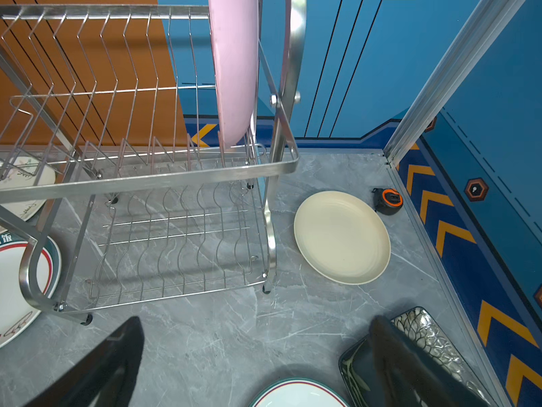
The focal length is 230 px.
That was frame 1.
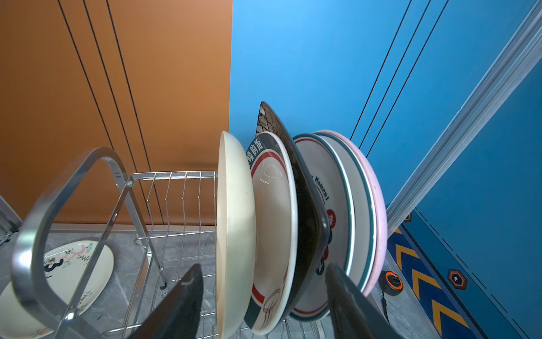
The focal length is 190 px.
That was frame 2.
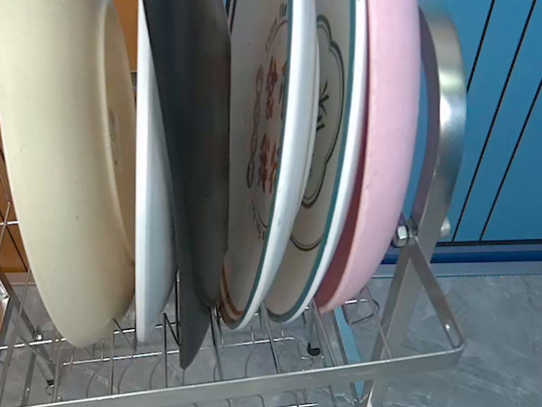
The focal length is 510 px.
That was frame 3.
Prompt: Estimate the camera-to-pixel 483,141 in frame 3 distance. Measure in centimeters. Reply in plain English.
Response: That's 61.7 cm.

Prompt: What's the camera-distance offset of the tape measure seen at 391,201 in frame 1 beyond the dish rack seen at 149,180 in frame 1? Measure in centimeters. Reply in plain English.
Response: The tape measure seen at 391,201 in frame 1 is 39.6 cm farther back.

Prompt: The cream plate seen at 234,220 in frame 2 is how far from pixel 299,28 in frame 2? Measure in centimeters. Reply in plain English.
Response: About 36.5 cm.

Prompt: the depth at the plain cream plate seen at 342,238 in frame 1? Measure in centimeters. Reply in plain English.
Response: Close to 50.1 cm.

